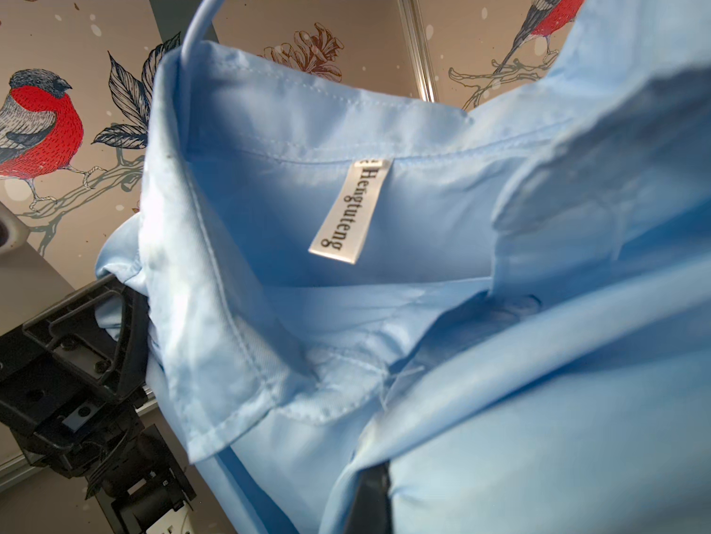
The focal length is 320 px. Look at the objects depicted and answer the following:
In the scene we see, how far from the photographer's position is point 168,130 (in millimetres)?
105

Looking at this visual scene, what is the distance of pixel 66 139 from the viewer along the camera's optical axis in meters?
0.605

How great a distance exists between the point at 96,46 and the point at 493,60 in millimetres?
789

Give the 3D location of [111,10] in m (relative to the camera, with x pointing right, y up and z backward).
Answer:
(-0.437, 0.432, -0.621)

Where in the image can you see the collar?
[215,366]

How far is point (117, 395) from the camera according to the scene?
0.652ft

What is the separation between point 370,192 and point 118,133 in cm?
72.2

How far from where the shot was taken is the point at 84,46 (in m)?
0.609

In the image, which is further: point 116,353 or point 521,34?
point 521,34

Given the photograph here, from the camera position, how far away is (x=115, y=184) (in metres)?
0.637

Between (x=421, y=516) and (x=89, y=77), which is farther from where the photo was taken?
(x=89, y=77)

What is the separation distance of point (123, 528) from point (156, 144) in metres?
0.505

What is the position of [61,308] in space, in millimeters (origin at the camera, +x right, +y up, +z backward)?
(-158, -21, -188)

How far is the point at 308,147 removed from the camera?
117mm

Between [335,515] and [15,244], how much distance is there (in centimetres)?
24.4

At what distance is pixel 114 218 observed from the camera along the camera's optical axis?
0.639 meters

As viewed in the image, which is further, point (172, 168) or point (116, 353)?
point (116, 353)

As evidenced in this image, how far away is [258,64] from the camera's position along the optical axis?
119 millimetres
